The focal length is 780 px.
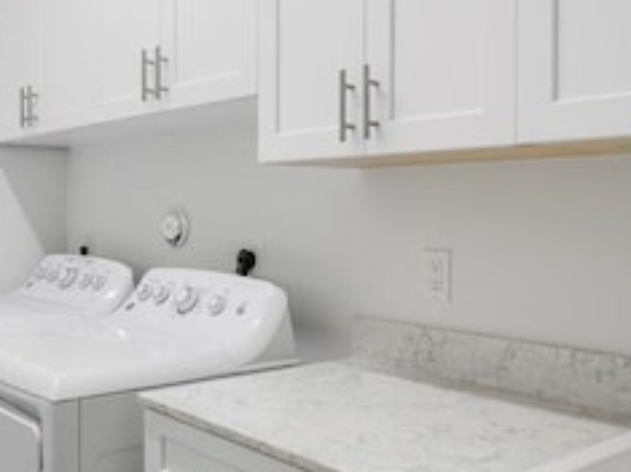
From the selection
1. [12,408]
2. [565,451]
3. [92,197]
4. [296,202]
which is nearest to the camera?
[565,451]

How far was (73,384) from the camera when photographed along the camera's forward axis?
155cm

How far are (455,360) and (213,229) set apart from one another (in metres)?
0.94

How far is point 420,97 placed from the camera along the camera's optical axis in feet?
4.87

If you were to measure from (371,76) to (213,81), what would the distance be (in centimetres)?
52

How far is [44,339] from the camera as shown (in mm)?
1934

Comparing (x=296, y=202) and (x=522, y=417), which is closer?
(x=522, y=417)

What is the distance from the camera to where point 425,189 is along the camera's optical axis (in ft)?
6.31

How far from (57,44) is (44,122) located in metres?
0.27

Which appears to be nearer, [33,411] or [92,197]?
[33,411]

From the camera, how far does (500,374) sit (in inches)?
69.4

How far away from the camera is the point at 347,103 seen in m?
1.58

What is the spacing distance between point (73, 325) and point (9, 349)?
0.41m

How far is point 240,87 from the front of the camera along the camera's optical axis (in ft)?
6.02

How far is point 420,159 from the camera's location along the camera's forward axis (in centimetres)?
175

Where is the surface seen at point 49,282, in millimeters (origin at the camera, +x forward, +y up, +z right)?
(2790, -175, -996)

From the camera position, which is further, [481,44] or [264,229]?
[264,229]

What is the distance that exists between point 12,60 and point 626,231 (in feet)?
7.16

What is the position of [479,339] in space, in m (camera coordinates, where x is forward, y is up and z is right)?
(1.80, -0.22, 0.34)

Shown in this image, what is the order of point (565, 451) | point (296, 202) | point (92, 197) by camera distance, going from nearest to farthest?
point (565, 451) → point (296, 202) → point (92, 197)

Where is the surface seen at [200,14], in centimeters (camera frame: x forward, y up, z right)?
(195, 57, -30)

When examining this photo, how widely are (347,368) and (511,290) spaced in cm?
44

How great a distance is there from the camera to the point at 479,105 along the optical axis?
55.0 inches
